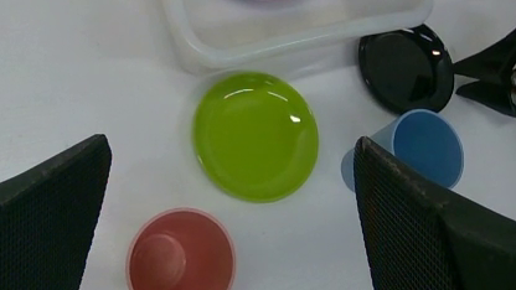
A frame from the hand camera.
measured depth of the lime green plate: 56.4 cm
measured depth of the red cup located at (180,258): 46.7 cm
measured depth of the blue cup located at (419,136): 52.9 cm
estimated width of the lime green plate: 14.9 cm
